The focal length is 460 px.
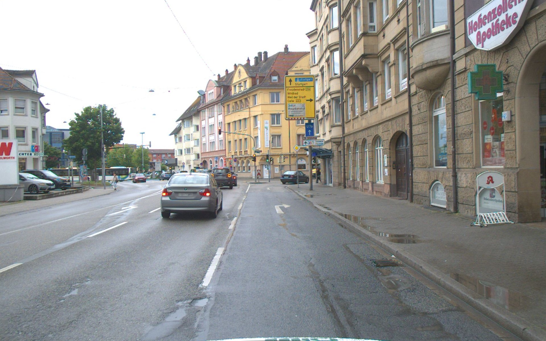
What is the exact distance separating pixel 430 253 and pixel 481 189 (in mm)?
3615

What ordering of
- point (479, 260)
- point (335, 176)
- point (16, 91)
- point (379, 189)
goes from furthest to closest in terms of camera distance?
point (16, 91)
point (335, 176)
point (379, 189)
point (479, 260)

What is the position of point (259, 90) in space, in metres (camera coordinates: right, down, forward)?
(-2.90, -11.67, 72.48)

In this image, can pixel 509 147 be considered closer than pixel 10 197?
Yes

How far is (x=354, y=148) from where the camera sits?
28.8 metres

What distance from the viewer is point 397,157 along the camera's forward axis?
68.5 ft

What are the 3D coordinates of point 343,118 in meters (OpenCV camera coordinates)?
(4.57, -3.24, 32.04)

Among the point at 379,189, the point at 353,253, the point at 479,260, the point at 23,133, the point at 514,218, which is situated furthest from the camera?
the point at 23,133

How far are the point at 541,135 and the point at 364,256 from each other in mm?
5532

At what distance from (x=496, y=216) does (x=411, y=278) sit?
16.6 ft

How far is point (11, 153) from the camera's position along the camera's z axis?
2786 cm

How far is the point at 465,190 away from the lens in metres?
13.3

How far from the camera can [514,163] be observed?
1080cm

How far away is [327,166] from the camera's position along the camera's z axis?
41266 millimetres

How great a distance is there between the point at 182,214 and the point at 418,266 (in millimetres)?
8673

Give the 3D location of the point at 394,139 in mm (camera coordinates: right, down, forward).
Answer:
(5248, -1201, 20673)

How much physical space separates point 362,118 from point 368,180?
3.46m

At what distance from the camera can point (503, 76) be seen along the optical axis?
1073 centimetres

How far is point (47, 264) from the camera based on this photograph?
292 inches

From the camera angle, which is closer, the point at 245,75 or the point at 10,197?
the point at 10,197

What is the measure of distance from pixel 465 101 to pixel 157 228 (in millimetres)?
9238

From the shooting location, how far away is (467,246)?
28.2ft

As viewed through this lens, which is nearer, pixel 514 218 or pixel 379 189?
pixel 514 218
